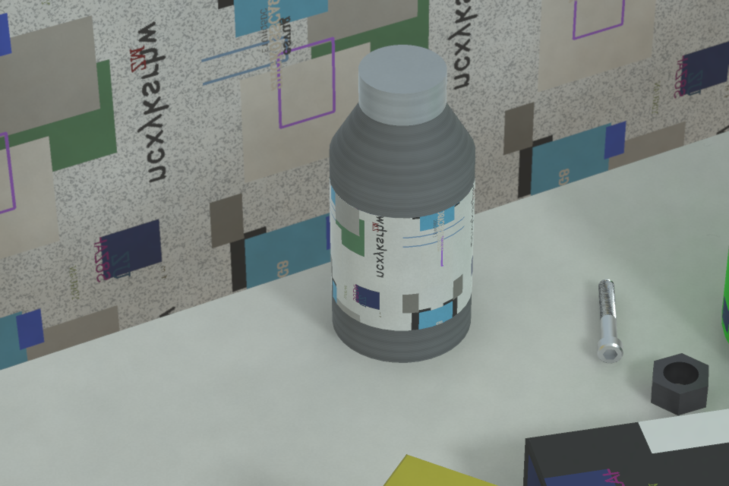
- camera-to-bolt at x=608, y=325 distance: 0.865 meters.
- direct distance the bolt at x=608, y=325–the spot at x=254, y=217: 0.451 meters.
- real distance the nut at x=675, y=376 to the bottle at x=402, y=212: 0.116 meters.
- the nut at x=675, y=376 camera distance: 0.849 meters.
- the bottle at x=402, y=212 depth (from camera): 0.820 meters.
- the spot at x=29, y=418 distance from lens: 0.838 meters.
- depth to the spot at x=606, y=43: 1.344 meters.
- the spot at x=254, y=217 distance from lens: 1.289 meters.
